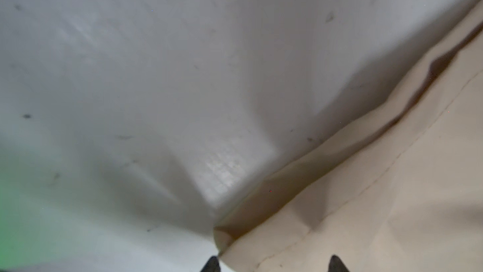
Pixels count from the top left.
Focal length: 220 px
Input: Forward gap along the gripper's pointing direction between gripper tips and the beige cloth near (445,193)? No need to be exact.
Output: 0.05 meters
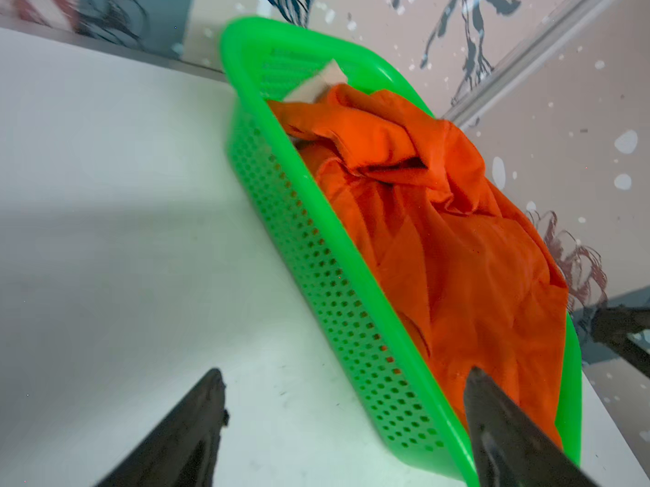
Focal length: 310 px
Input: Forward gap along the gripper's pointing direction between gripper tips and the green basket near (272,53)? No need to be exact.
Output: 0.23 meters
